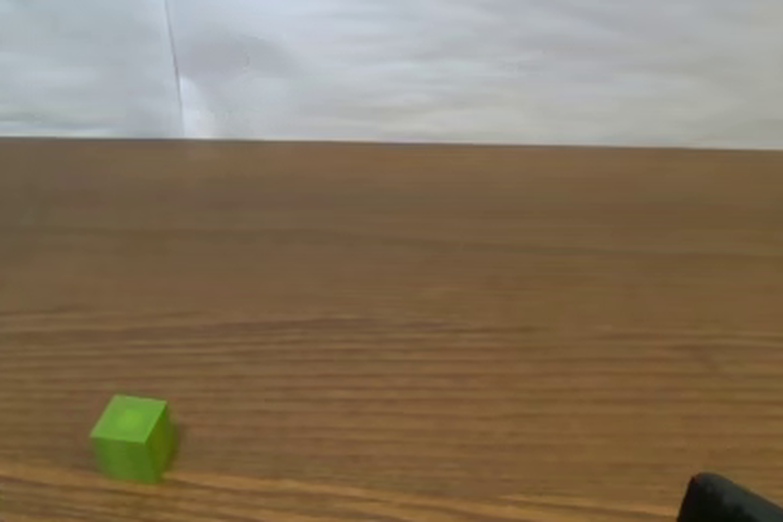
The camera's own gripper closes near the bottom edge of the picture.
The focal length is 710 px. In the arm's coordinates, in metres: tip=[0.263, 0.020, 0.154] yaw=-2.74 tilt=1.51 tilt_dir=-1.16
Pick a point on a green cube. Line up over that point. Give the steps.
Green cube: pixel (133, 434)
Going straight down, the gripper lands: below the picture
Gap right in the picture ~ -0.096 m
Gap up in the picture ~ 0.163 m
Picture right, in the arm's axes = (cos(yaw), sin(yaw)) = (cos(-2.74), sin(-2.74)) = (-0.920, -0.391)
Picture up, in the arm's axes = (-sin(yaw), cos(yaw)) = (0.391, -0.920)
Move = gap right * picture right + gap up * picture up = -0.096 * (-0.920, -0.391) + 0.163 * (0.391, -0.920) = (0.152, -0.112) m
New position = tip + move = (0.263, 0.020) + (0.152, -0.112) = (0.415, -0.092) m
Distance to move = sqrt(0.152**2 + (-0.112)**2) = 0.189 m
Lined up to begin with (within 0.02 m)? 0.189 >= 0.02, so no
